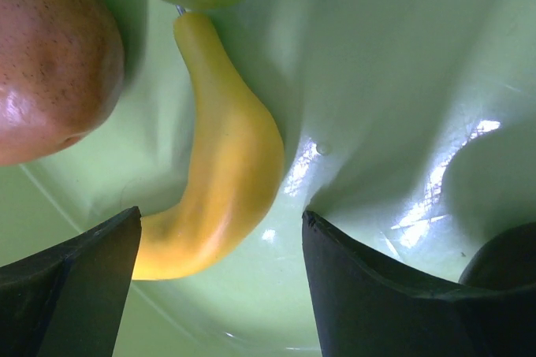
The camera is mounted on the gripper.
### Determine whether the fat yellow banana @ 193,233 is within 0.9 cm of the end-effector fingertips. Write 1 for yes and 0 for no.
0

